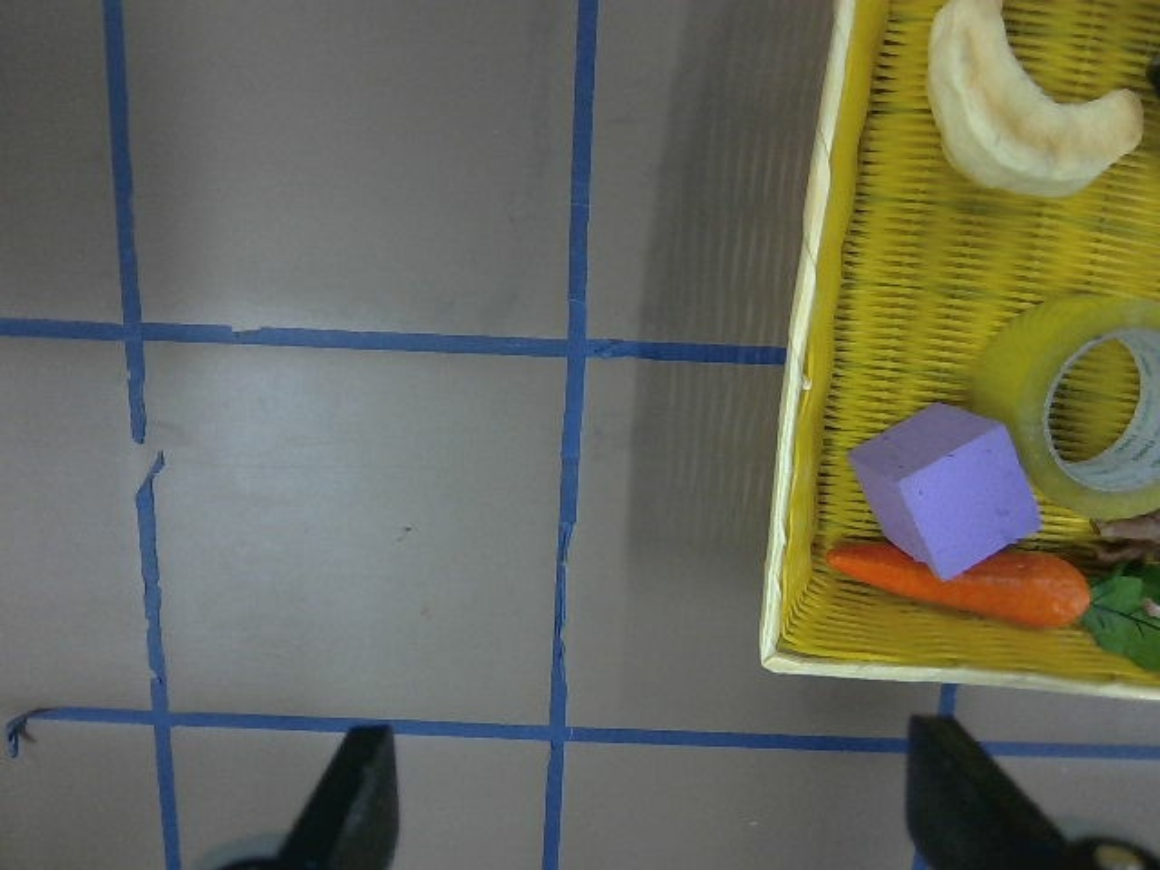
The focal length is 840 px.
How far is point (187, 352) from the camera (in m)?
0.474
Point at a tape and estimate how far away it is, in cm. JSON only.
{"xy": [1028, 357], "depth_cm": 42.6}
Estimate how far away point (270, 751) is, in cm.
52.9
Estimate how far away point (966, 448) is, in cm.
40.5
